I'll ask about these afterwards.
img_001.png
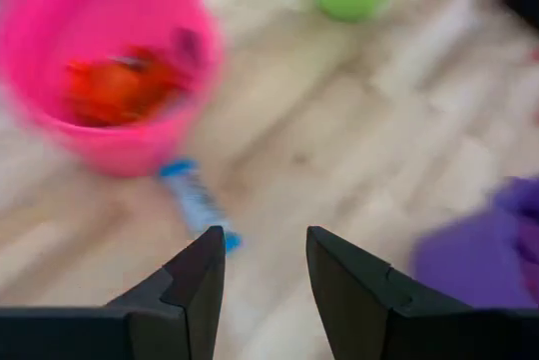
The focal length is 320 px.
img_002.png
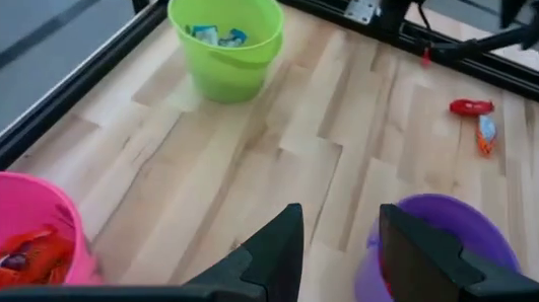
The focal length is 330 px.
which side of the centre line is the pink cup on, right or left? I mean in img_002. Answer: left
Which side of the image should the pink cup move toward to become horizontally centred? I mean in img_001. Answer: right
